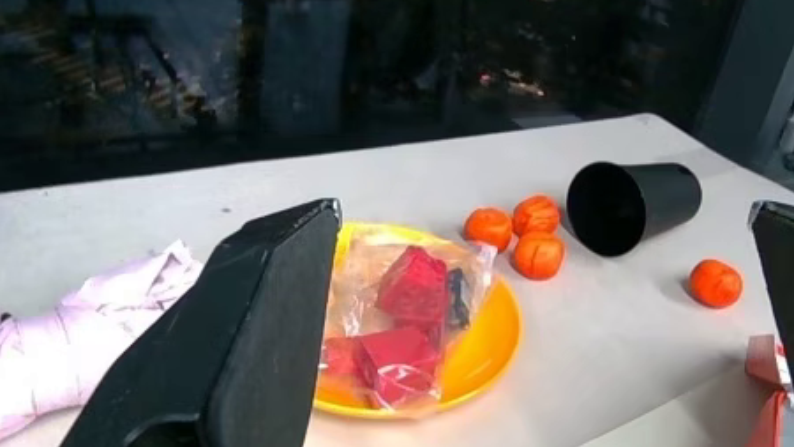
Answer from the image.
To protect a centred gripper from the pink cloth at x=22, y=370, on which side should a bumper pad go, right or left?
Left.
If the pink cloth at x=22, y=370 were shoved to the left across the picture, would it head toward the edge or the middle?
The edge.
